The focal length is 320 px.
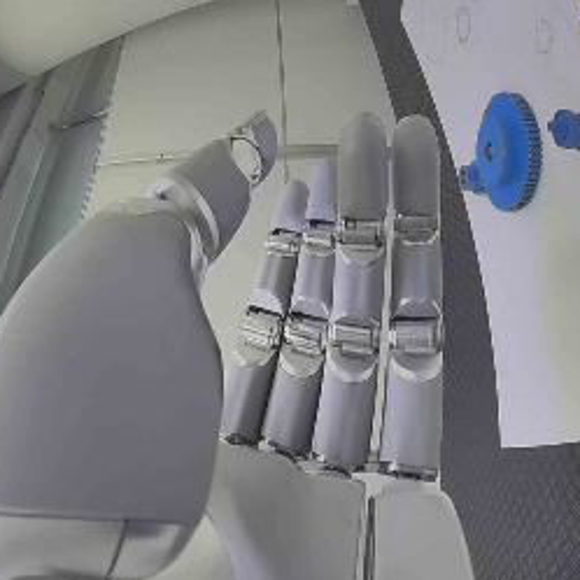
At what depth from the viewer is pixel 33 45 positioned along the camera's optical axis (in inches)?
38.80

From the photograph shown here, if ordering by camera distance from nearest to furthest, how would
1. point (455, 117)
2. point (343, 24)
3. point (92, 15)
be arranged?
point (455, 117) → point (92, 15) → point (343, 24)

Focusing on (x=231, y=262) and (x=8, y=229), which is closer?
(x=231, y=262)

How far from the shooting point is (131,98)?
4.100 ft

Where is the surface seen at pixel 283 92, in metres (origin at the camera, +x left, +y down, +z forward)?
(0.003, -0.637, 1.201)

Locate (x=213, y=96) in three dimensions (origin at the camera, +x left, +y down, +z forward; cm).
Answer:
(30.0, -65.8, 121.7)

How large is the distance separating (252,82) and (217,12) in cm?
43.6

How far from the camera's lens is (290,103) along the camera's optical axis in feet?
3.917

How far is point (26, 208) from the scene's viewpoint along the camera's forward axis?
1414 millimetres

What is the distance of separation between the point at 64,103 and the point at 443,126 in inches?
85.29

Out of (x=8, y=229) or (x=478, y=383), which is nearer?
(x=478, y=383)

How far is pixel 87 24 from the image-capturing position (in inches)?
39.24

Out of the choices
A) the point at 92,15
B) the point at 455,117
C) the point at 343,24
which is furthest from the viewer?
the point at 343,24

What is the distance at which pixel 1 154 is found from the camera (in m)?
1.203

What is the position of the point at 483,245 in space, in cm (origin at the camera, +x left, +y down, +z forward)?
(-16.5, -2.6, 25.0)

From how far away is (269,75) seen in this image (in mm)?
1215

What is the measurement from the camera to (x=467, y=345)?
297 mm

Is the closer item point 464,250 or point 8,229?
point 464,250

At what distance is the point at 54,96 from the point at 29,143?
312 mm

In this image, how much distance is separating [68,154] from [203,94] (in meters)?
0.946

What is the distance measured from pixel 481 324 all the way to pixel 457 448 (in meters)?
0.111

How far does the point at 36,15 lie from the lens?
87.9 cm

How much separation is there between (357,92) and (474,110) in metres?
1.087
